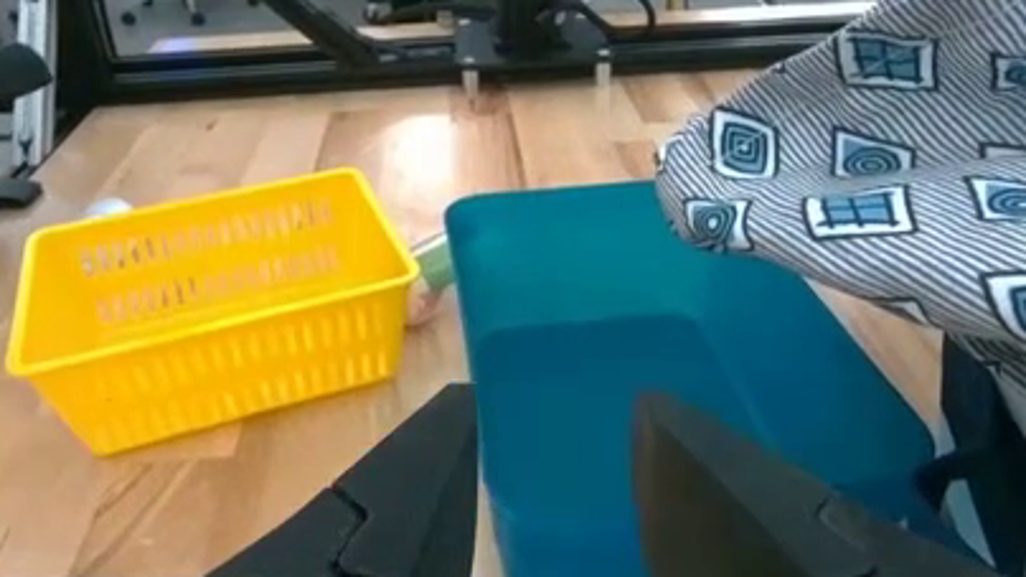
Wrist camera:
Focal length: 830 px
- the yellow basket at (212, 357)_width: 0.152 m
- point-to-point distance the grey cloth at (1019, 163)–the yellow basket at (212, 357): 0.263 m
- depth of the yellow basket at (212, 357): 0.312 m
